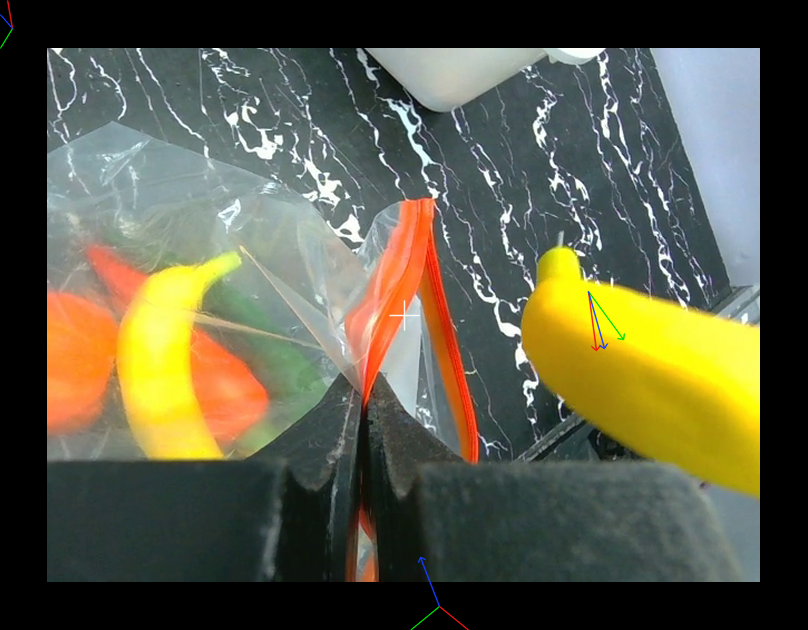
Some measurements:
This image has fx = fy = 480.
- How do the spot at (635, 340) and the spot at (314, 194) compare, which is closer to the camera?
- The spot at (635, 340)
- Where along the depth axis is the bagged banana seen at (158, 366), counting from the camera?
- 9.1 in
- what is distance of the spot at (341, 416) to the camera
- 4.0 in
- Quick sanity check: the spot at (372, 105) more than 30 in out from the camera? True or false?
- False
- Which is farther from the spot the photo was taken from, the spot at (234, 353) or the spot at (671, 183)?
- The spot at (671, 183)
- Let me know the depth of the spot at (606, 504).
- 1.3 in
